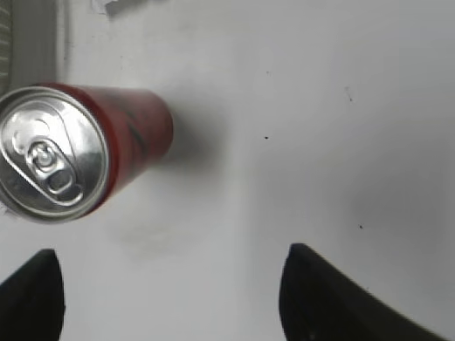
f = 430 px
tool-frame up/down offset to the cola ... Up 0.020 meters
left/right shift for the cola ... Left 0.040 meters
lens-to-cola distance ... 0.168 meters
